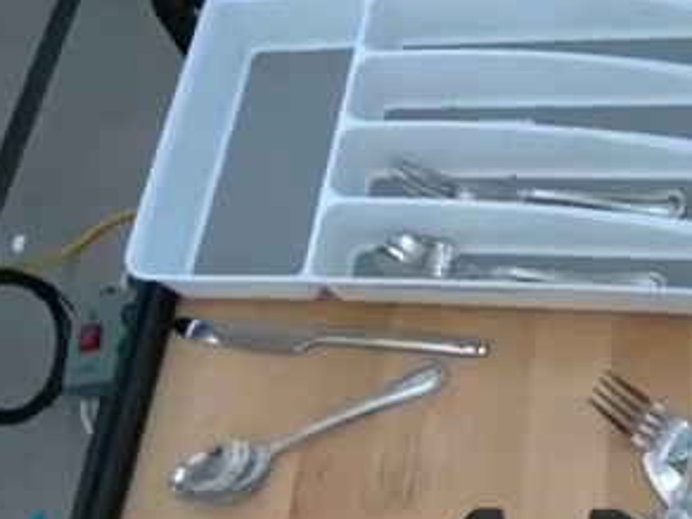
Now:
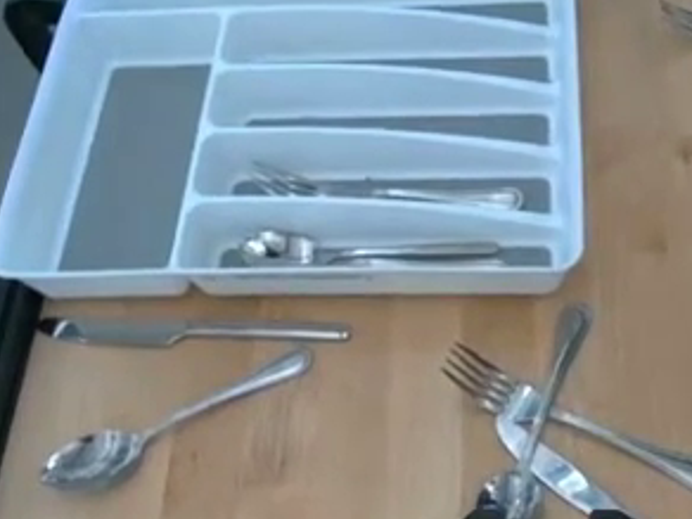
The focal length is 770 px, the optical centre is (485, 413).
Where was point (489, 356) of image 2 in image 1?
[641, 386]
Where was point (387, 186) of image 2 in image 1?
[534, 185]
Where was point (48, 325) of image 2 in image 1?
[182, 325]
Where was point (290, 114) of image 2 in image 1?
[433, 104]
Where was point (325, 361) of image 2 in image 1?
[460, 378]
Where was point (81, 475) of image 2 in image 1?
[208, 487]
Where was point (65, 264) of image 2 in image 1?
[199, 266]
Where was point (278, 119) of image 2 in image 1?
[420, 109]
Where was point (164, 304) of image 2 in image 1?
[297, 308]
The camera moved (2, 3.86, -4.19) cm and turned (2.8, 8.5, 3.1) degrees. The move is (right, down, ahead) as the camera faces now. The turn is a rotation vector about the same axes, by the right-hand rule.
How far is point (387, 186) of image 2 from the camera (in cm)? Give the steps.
Match in image 1: (534, 185)
Lens distortion: small
Corrected for the turn = (534, 185) rotated by (-2.8, -8.5, -3.1) degrees = (408, 226)
Disparity in y = 226 - 186 = 40 px
Pixels from centre = 226 - 413 = -187 px
Depth = (focal length * move down - pixels from centre * move ahead) / disparity = (770 * 3.86 - (-187) * (-4.19)) / 40 = (2972.2 - 783.53) / 40 = 2188.67 / 40 = 54.7 cm
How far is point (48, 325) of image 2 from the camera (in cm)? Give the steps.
Match in image 1: (182, 325)
Lens distortion: small
Corrected for the turn = (182, 325) rotated by (-2.8, -8.5, -3.1) degrees = (39, 379)
Disparity in y = 379 - 325 = 54 px
Pixels from centre = 379 - 413 = -34 px
Depth = (focal length * move down - pixels from centre * move ahead) / disparity = (770 * 3.86 - (-34) * (-4.19)) / 54 = (2972.2 - 142.46) / 54 = 2829.74 / 54 = 52.4 cm
